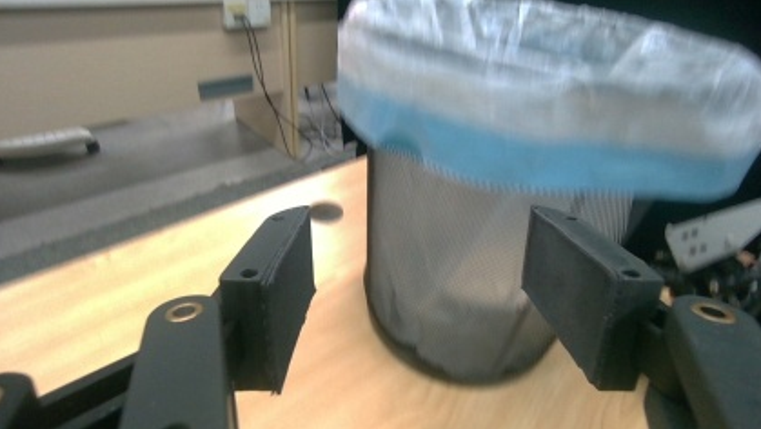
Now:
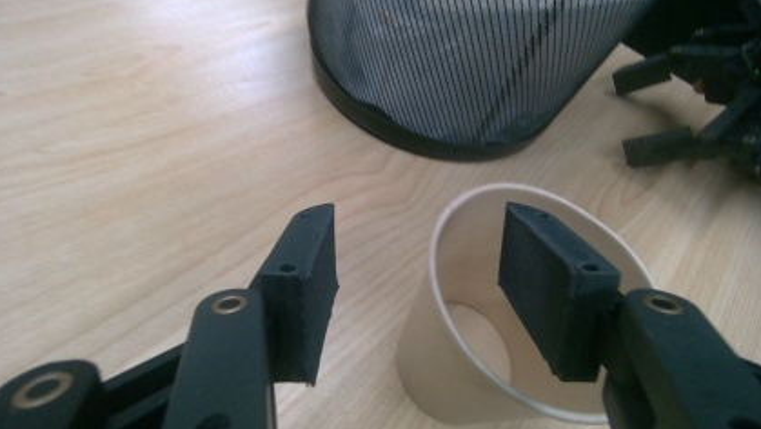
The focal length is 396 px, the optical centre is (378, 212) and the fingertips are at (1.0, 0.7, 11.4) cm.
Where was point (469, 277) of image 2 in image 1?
out of view
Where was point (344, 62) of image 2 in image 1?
[391, 320]
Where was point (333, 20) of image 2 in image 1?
[382, 294]
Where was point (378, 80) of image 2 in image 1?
[418, 333]
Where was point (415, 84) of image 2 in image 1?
[446, 337]
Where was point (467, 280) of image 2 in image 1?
out of view
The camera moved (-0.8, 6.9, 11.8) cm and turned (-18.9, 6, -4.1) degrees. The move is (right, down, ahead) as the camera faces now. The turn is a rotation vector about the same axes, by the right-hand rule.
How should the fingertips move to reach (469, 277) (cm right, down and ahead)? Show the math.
Same point in image 1: out of view, so can't triangulate
Depth by eye: about 17.9 cm
Right of the camera = (x - centre x) * depth / focal length = (469 - 378) * 17.9 / 396 = 4.1 cm
Down from the camera = (y - centre y) * depth / focal length = (277 - 212) * 17.9 / 396 = 2.9 cm
Offset = (right, down, depth) - fingertips = (4.1, 2.9, 17.9) - (1.0, 0.7, 11.4) = (3.1, 2.2, 6.5) cm
Between the fingers? no
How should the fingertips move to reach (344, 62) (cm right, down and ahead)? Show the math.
Same point in image 1: (391, 320)
Lens distortion: small
Without the rotation = (391, 320) rotated by (18.9, -6, 4.1) degrees = (346, 186)
Disparity in y = 186 - 62 = 124 px
Pixels from centre = 186 - 212 = -26 px
Depth = (focal length * move down - pixels from centre * move ahead) / disparity = (396 * 6.9 - (-26) * 11.8) / 124 = (2732.4 - (-306.8)) / 124 = 3039.2 / 124 = 24.5 cm
Right of the camera = (x - centre x) * depth / focal length = (344 - 378) * 24.5 / 396 = -2.1 cm
Down from the camera = (y - centre y) * depth / focal length = (62 - 212) * 24.5 / 396 = -9.3 cm
Offset = (right, down, depth) - fingertips = (-2.1, -9.3, 24.5) - (1.0, 0.7, 11.4) = (-3.1, -10.0, 13.1) cm
Between the fingers? no
